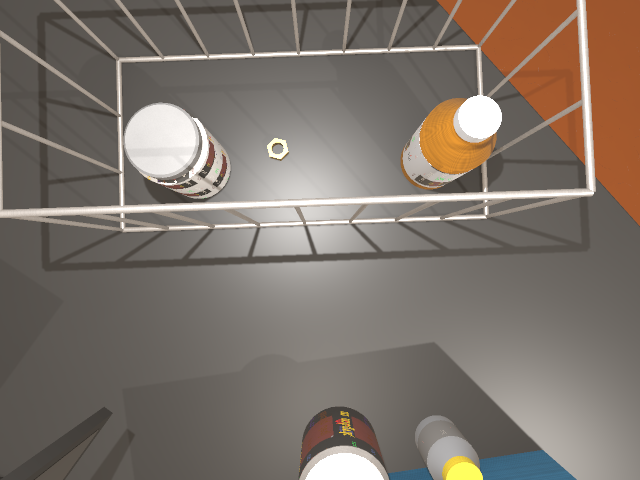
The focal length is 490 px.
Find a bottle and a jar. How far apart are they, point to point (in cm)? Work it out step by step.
Bottle: pixel (451, 141), depth ≈ 36.5 cm
Jar: pixel (176, 151), depth ≈ 37.4 cm
Gap across the image ≈ 20.7 cm
Depth gap = 37.4 - 36.5 = 0.9 cm
Total distance = √(gap across the image² + depth gap²) = √(20.7² + 0.9²) = 20.7 cm
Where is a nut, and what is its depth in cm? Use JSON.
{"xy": [273, 144], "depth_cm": 49.3}
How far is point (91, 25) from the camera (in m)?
0.505
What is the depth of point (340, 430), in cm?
42.1
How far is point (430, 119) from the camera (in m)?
0.384
